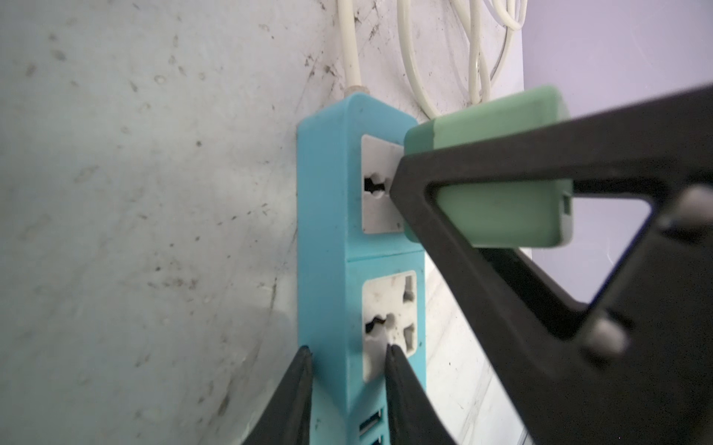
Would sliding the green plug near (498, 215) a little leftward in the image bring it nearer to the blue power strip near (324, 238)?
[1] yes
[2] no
1
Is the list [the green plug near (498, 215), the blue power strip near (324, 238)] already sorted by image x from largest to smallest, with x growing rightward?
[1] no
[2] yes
2
